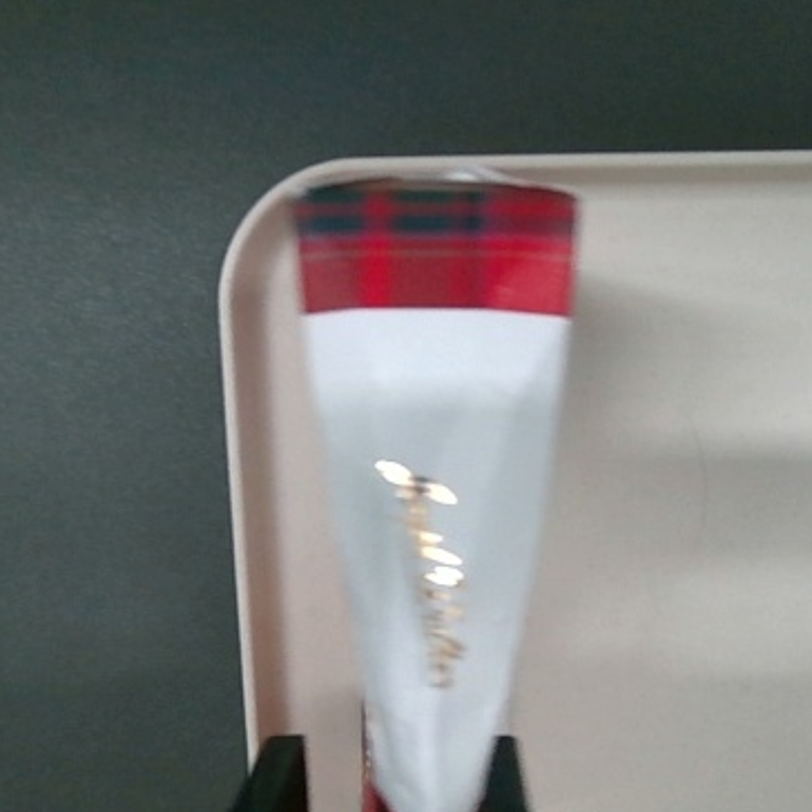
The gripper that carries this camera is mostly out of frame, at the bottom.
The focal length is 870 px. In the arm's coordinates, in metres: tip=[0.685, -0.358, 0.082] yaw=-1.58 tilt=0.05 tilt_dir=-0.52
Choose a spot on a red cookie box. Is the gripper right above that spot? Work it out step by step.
Red cookie box: pixel (438, 509)
Spot straight below the gripper: (382, 774)
Error right in the picture ≈ 0.011 m
Error up in the picture ≈ 0.054 m
Picture right, in the arm's axes = (cos(yaw), sin(yaw)) = (cos(-1.58), sin(-1.58)) = (-0.009, -1.000)
Picture up, in the arm's axes = (-sin(yaw), cos(yaw)) = (1.000, -0.009)
Move = error right × picture right + error up × picture up = 0.011 × (-0.009, -1.000) + 0.054 × (1.000, -0.009) = (0.054, -0.011) m
New position = tip + move = (0.685, -0.358) + (0.054, -0.011) = (0.739, -0.369) m
Length of the move = √(0.054² + (-0.011)²) = 0.055 m
Lined up (within 0.02 m)? 0.055 ≥ 0.02, so no
